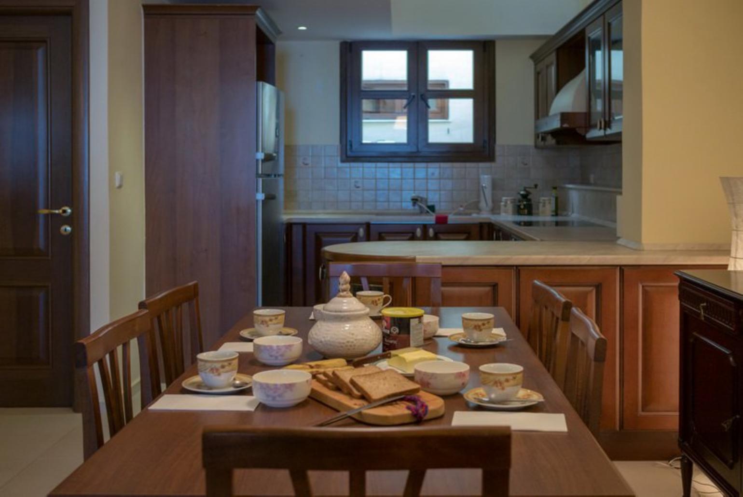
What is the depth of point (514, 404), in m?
1.703
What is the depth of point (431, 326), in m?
2.402
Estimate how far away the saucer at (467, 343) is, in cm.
229.7
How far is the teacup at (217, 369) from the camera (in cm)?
181.9
